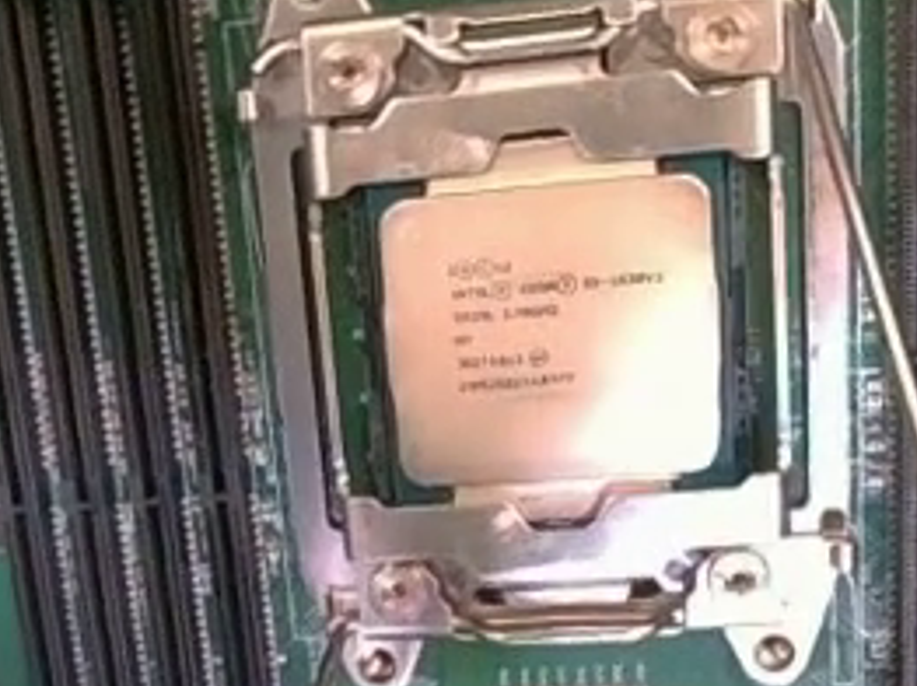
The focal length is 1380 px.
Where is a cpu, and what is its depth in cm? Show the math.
Position in the image: (551, 334)
Opposite edges: (386, 352), (724, 317)
Span in pixels = √((724 - 386)² + (352 - 317)²) = 340 px
Actual span ≈ 4.4 cm
Distance from the camera = focal length · actual span / span in pixels = 1380 · 4.4 / 340 = 17.9 cm
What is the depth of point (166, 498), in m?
0.200
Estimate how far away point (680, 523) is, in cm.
18.3
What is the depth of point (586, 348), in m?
0.178
